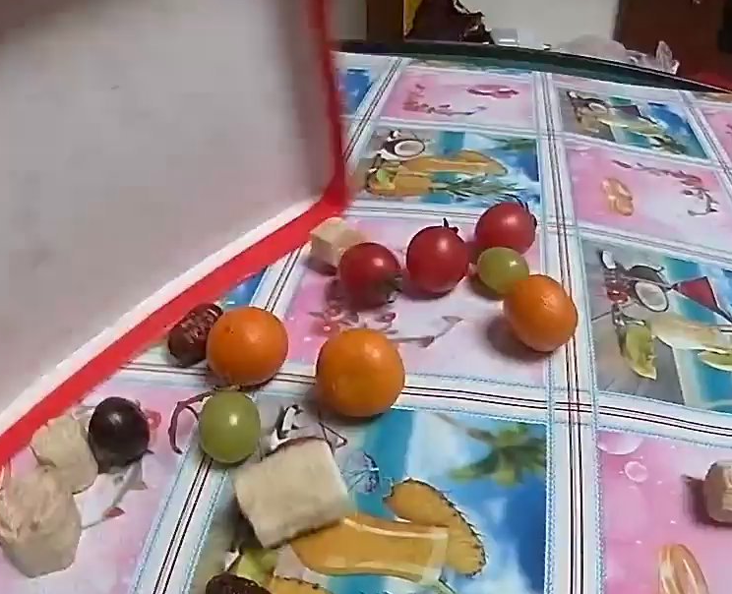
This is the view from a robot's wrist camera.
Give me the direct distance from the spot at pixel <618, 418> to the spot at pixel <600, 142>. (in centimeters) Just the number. 29
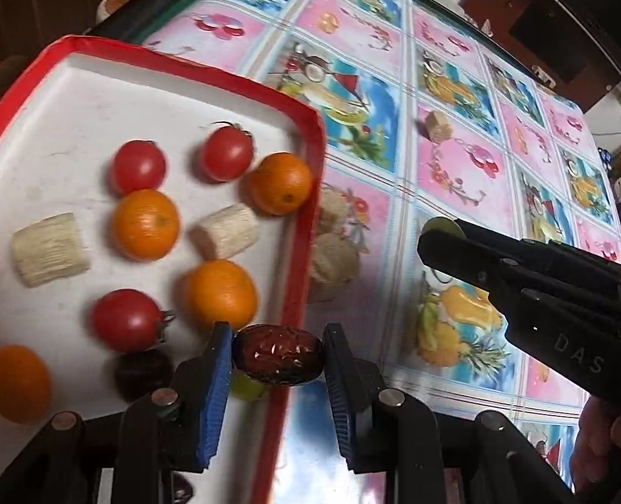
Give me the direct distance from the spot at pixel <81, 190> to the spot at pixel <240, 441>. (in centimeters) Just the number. 16
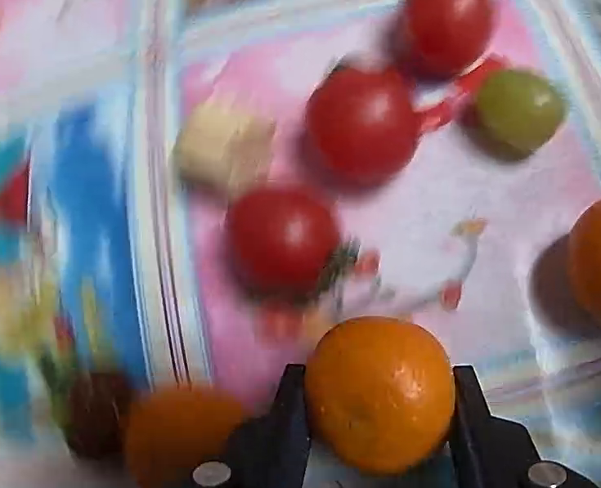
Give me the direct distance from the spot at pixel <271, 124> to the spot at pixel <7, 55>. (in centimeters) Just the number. 15
